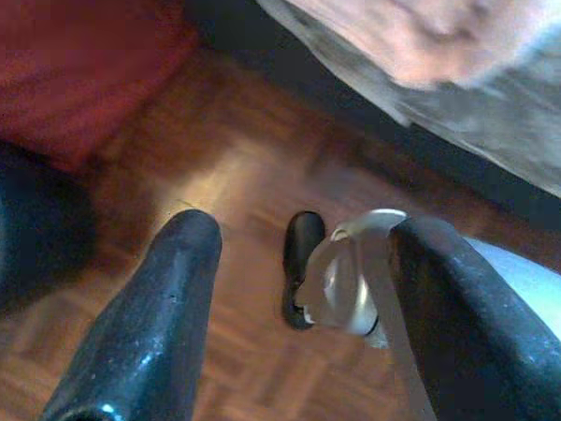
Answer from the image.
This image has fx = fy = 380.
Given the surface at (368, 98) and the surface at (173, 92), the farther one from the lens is the surface at (173, 92).
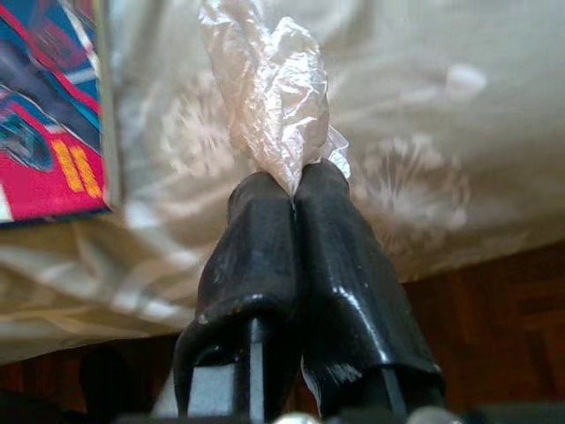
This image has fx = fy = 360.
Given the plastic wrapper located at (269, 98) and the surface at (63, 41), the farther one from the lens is the surface at (63, 41).
